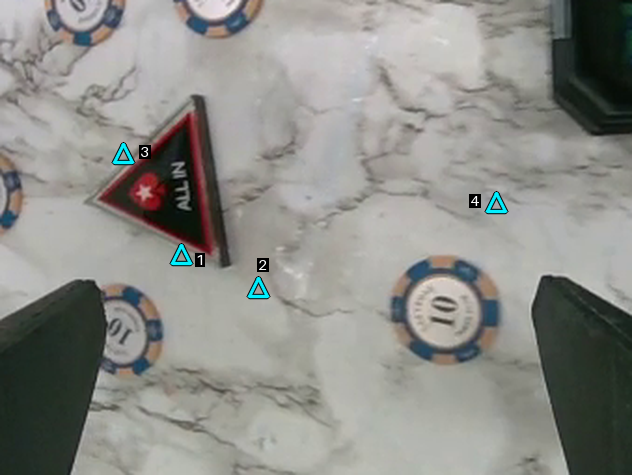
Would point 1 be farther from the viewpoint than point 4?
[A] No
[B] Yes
B
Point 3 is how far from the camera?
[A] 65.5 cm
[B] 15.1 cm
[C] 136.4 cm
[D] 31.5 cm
D
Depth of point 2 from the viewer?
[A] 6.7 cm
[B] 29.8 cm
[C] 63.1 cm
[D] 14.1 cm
B
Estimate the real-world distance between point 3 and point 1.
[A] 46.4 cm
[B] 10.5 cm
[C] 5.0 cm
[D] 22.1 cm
C
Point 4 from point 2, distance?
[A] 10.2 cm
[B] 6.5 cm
A
